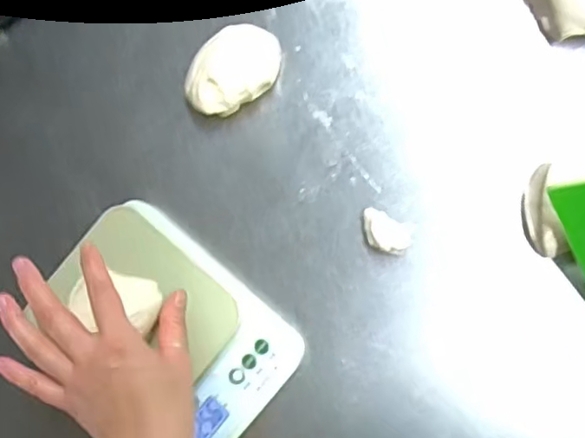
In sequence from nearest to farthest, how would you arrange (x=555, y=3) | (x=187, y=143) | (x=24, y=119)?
1. (x=555, y=3)
2. (x=187, y=143)
3. (x=24, y=119)

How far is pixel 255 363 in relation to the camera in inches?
17.78

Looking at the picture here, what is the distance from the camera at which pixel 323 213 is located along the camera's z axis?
1.568 ft

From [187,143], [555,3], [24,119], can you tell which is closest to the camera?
[555,3]

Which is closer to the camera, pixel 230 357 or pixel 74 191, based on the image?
pixel 230 357

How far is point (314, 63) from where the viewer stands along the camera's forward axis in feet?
1.621

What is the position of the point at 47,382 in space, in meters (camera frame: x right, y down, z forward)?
(-0.164, 0.109, 0.400)

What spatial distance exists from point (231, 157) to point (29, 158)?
207 mm

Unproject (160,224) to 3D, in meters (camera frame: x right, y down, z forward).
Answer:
(-0.104, 0.004, 0.471)

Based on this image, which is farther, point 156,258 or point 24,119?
point 24,119

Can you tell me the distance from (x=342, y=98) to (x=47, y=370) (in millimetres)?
299

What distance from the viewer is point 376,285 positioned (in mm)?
463

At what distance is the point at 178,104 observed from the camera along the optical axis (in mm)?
507

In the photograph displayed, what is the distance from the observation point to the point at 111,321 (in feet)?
1.307

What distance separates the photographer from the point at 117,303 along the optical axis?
0.408 m

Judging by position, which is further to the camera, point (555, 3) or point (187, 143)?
point (187, 143)

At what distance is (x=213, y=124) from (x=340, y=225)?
0.138 m

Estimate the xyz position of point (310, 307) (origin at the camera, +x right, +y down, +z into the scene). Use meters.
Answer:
(0.015, 0.071, 0.474)

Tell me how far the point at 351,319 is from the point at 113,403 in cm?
18.6

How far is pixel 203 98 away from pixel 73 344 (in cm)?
21.0

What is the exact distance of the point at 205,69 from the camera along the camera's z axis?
1.547ft

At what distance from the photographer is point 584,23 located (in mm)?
436

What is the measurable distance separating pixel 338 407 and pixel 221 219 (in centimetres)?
17.9
